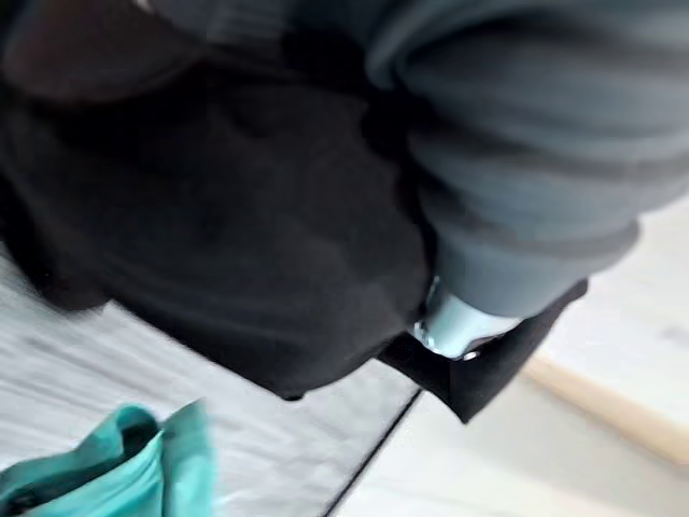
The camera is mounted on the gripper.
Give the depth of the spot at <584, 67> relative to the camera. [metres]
0.047 metres
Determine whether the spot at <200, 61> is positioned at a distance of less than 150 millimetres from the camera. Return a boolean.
true
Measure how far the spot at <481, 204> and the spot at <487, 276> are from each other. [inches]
0.8 inches
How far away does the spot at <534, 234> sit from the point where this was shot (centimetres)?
6.8 centimetres
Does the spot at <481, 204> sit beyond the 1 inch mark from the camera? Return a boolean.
true
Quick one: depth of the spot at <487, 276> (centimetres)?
7.7 centimetres
